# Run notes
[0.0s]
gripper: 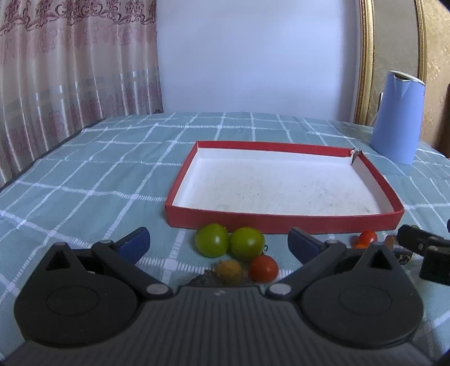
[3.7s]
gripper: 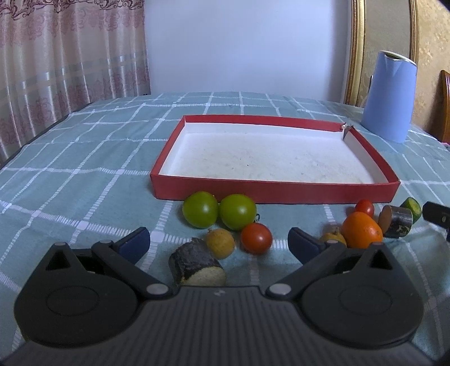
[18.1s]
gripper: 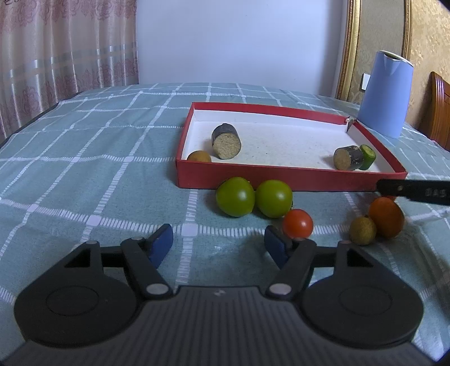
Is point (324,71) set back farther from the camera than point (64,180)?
yes
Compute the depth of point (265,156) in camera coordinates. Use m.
0.266 m
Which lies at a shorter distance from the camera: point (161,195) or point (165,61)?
point (161,195)
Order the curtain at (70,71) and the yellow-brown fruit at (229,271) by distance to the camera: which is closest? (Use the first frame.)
the yellow-brown fruit
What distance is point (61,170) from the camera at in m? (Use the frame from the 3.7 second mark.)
0.279 m
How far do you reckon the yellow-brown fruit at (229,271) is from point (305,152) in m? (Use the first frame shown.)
0.278 m
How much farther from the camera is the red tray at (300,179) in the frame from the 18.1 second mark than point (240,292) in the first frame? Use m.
0.144 m
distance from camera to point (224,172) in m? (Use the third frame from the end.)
0.339 m
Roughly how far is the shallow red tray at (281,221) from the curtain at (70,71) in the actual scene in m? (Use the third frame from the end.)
1.069 m
